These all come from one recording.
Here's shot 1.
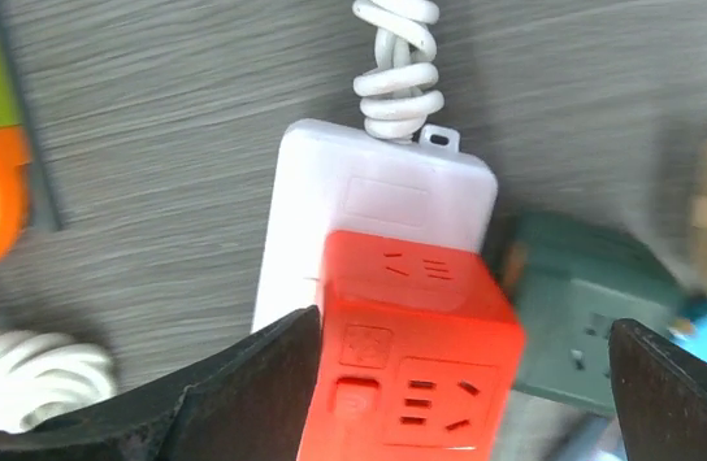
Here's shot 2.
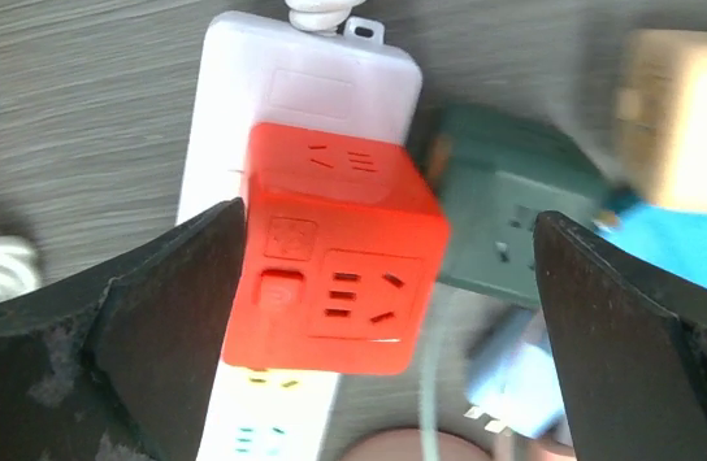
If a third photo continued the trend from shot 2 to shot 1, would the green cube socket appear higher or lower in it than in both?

lower

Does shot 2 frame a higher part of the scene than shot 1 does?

no

